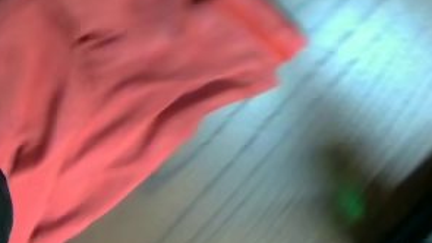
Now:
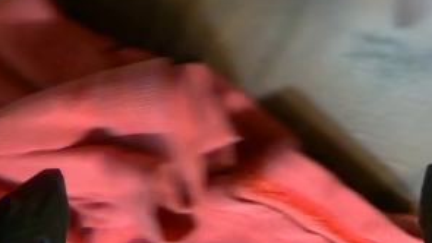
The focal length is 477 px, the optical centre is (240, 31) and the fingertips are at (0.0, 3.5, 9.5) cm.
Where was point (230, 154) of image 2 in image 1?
out of view
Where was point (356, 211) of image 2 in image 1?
[268, 20]
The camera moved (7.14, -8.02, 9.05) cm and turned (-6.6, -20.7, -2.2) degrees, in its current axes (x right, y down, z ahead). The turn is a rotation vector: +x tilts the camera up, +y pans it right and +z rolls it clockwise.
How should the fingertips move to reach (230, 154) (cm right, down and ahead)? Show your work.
In image 1: out of view, so can't triangulate
Estimated depth ≈ 13.1 cm
Right of the camera = (x − centre x) × depth ÷ focal length = (230 − 240) × 13.1 ÷ 477 = -0.3 cm
Down from the camera = (y − centre y) × depth ÷ focal length = (154 − 31) × 13.1 ÷ 477 = 3.4 cm
From the fingertips = (right, down, depth) − fingertips = (-0.3, 3.4, 13.1) − (0.0, 3.5, 9.5) = (-0.3, -0.1, 3.6) cm
Is that point where the fingertips would close? no
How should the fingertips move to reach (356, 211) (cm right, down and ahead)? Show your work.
In image 1: (268, 20)
Lens distortion: small
With the camera's turn undone = (268, 20) rotated by (6.6, 20.7, 2.2) degrees = (456, -35)
Disparity in y = -35 − 211 = -246 px
Pixels from centre = -35 − 31 = -66 px
Depth = (focal length × move down − pixels from centre × move ahead) ÷ disparity = (477 × (-8.02) − (-66) × 9.05) ÷ (-246) = (-3825.54 − (-597.3)) ÷ (-246) = -3228.24 ÷ (-246) = 13.1 cm
Right of the camera = (x − centre x) × depth ÷ focal length = (356 − 240) × 13.1 ÷ 477 = 3.2 cm
Down from the camera = (y − centre y) × depth ÷ focal length = (211 − 31) × 13.1 ÷ 477 = 4.9 cm
From the fingertips = (right, down, depth) − fingertips = (3.2, 4.9, 13.1) − (0.0, 3.5, 9.5) = (3.2, 1.4, 3.6) cm
Is that point where the fingertips would close? no
